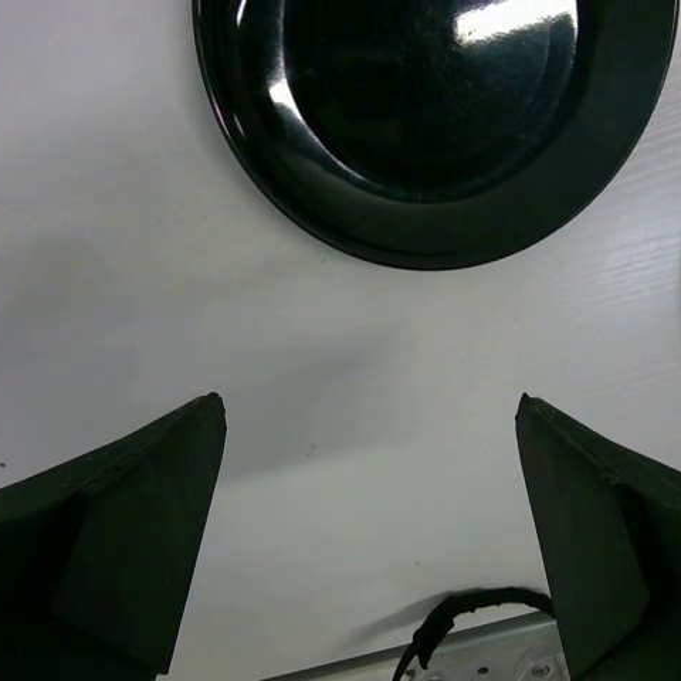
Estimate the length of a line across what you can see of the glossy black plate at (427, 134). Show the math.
Real span ≈ 14.0 cm
Edge pixels: (224, 134), (640, 134)
Apparent span = 640 − 224 = 416 px
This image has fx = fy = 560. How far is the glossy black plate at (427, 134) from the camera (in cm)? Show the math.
Depth = focal length × real span ÷ apparent span = 560 × 14.0 ÷ 416 = 18.8 cm
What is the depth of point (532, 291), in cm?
22.8
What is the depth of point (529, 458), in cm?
13.9
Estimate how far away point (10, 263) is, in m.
0.212
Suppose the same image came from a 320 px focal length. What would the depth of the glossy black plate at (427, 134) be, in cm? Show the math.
Depth = focal length × real span ÷ apparent span = 320 × 14.0 ÷ 416 = 10.8 cm
